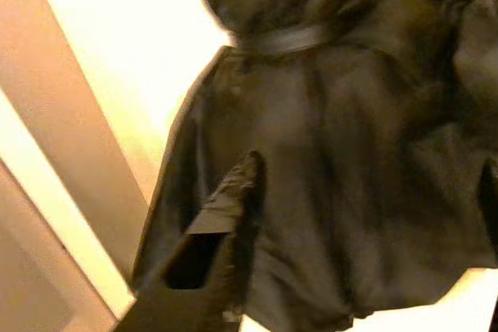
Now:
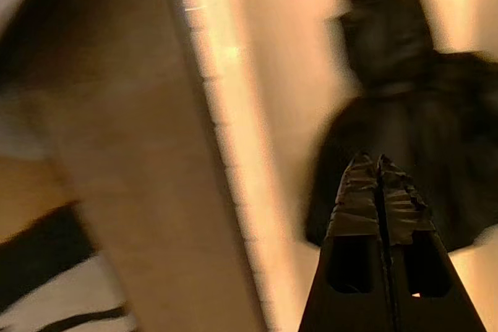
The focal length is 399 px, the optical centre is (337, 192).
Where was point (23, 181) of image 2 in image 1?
out of view
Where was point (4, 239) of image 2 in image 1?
out of view
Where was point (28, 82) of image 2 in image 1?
out of view
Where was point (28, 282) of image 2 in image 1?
out of view
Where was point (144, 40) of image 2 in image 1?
out of view
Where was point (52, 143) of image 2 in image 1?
out of view
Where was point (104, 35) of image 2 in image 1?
out of view
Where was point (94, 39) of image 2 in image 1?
out of view
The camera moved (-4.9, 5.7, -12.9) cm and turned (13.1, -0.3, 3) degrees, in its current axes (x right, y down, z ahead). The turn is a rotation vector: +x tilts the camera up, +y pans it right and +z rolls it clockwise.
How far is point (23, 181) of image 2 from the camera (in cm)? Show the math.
In image 1: out of view, so can't triangulate
Estimated depth ≈ 52.2 cm
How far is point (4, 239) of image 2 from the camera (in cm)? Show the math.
In image 1: out of view, so can't triangulate
Estimated depth ≈ 53.1 cm
